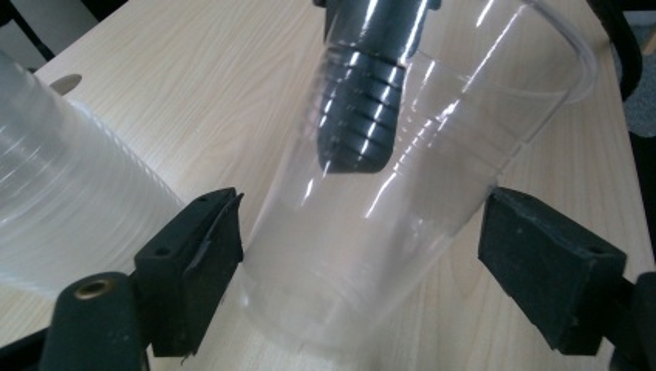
Range to the point at (102, 16)?
[1] 1178 millimeters
[2] 5255 millimeters
[3] 11097 millimeters
[4] 2488 millimeters

1

How far is the point at (271, 105) from me, looking through this camera?
[1] 267 millimeters
[2] 462 millimeters

1

is the point at (369, 340) nearer to camera compared to the point at (25, 308)
[1] No
[2] Yes

2

